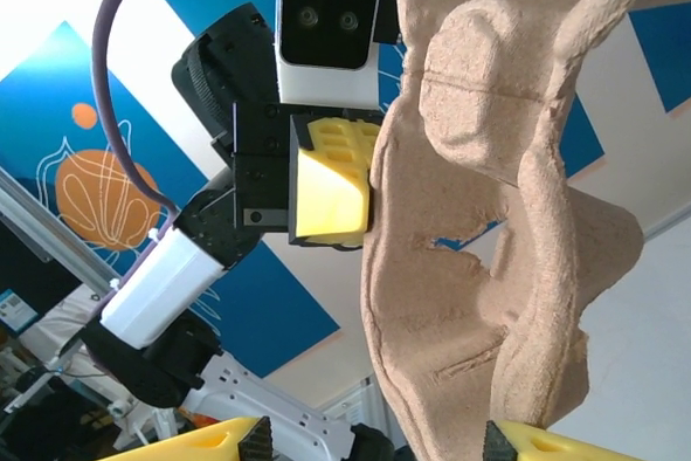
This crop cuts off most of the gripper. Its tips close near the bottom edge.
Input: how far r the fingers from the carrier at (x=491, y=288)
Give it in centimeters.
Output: 8.3 centimeters.
